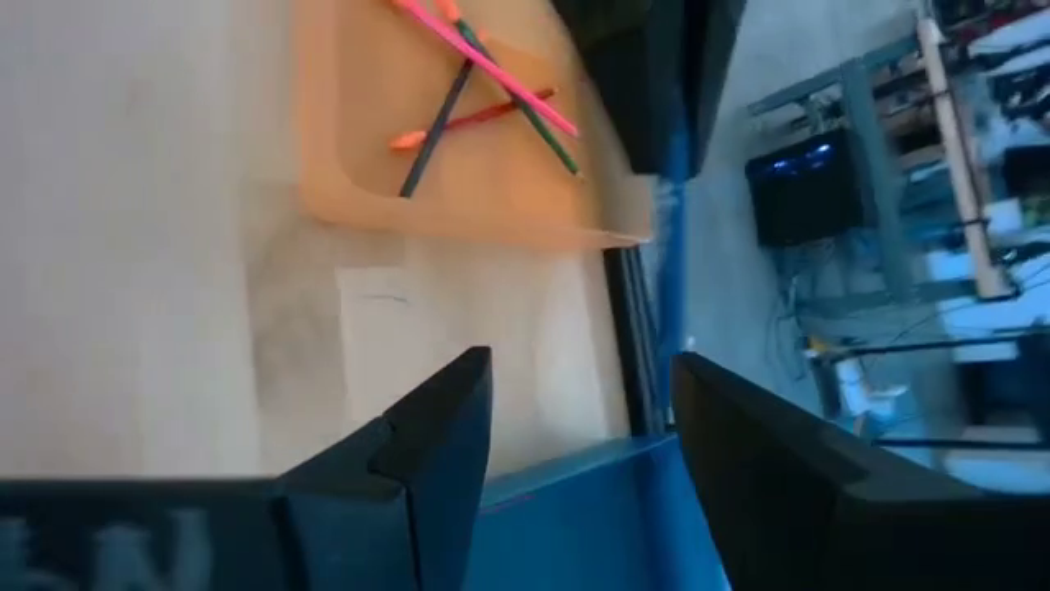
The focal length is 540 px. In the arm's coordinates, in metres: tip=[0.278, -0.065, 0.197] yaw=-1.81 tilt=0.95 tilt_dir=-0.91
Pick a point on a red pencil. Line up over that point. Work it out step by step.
Red pencil: pixel (410, 140)
Going straight down, the gripper lands at: (263, 439)
Error right in the picture: about 0.056 m
Error up in the picture: about 0.188 m
Picture right, in the arm's axes = (cos(yaw), sin(yaw)) = (cos(-1.81), sin(-1.81)) = (-0.237, -0.972)
Picture up, in the arm's axes = (-sin(yaw), cos(yaw)) = (0.972, -0.237)
Move = error right * picture right + error up * picture up = 0.056 * (-0.237, -0.972) + 0.188 * (0.972, -0.237) = (0.169, -0.099) m
Goal = tip + move = (0.278, -0.065) + (0.169, -0.099) = (0.447, -0.164) m
Length of the move = sqrt(0.169^2 + (-0.099)^2) = 0.196 m
Already lined up (within 0.02 m)? 0.196 >= 0.02, so no
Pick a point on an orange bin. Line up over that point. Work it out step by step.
Orange bin: pixel (501, 194)
Going straight down, the gripper lands at: (263, 439)
Error right in the picture: about 0.138 m
Error up in the picture: about 0.182 m
Picture right, in the arm's axes = (cos(yaw), sin(yaw)) = (cos(-1.81), sin(-1.81)) = (-0.237, -0.972)
Picture up, in the arm's axes = (-sin(yaw), cos(yaw)) = (0.972, -0.237)
Move = error right * picture right + error up * picture up = 0.138 * (-0.237, -0.972) + 0.182 * (0.972, -0.237) = (0.144, -0.177) m
Goal = tip + move = (0.278, -0.065) + (0.144, -0.177) = (0.422, -0.242) m
Length of the move = sqrt(0.144^2 + (-0.177)^2) = 0.228 m
Already lined up (within 0.02 m)? 0.228 >= 0.02, so no
